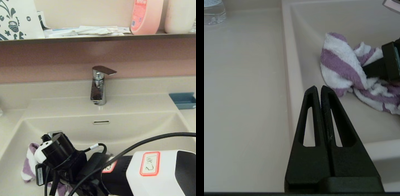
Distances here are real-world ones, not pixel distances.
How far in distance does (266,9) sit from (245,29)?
0.107 m

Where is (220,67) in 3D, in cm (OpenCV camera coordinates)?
(-14.6, -5.5, 32.1)

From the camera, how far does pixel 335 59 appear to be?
301 mm

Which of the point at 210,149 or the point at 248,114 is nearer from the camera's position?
the point at 210,149

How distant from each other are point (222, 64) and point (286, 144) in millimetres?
204

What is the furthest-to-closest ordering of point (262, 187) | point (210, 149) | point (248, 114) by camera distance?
point (248, 114), point (210, 149), point (262, 187)

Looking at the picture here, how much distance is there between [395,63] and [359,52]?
0.259 ft

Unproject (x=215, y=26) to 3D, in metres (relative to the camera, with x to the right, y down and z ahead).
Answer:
(-0.209, -0.173, 0.434)

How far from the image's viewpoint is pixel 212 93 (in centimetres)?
27.7

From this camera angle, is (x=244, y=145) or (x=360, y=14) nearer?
(x=244, y=145)

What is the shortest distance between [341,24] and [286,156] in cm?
31.1

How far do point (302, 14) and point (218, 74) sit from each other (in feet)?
0.686

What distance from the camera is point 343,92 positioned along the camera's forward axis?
12.08 inches

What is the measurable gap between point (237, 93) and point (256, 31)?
195 mm

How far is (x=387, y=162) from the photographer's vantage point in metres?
0.150

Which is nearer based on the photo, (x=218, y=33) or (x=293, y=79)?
(x=293, y=79)

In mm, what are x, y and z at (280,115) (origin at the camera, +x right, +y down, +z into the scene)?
(-29, 24, 246)

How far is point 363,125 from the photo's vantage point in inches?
11.07

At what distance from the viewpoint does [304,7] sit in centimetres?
37.1

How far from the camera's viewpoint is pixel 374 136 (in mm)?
265

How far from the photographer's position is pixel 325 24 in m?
0.390

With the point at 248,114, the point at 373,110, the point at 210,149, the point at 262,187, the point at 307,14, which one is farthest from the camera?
the point at 307,14

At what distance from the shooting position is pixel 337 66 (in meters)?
0.301
